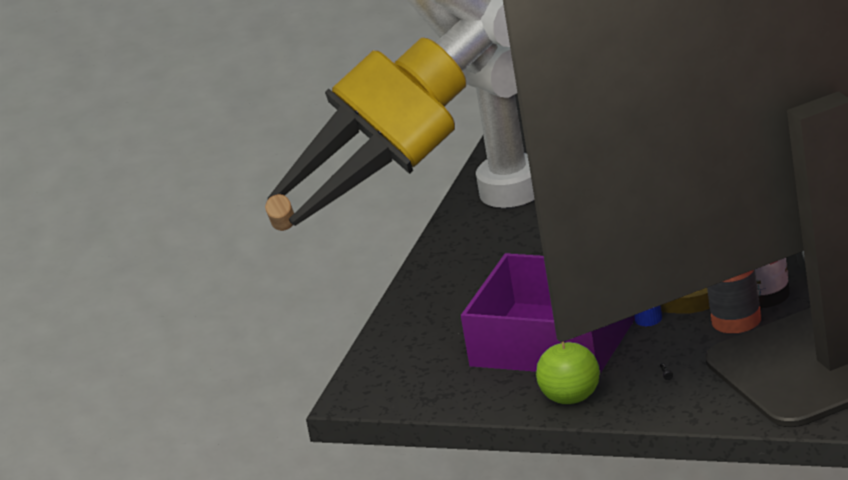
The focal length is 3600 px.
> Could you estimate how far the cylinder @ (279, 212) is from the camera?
11.8 feet
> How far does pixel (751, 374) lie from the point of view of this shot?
11.2 feet
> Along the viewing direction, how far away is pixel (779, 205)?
10.9 feet
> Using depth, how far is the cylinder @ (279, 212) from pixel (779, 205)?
1.8 feet
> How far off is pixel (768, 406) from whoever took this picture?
11.0 feet
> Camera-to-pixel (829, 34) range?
10.8 feet
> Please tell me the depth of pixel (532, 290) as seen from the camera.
11.8 feet
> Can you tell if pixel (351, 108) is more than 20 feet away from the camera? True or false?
False
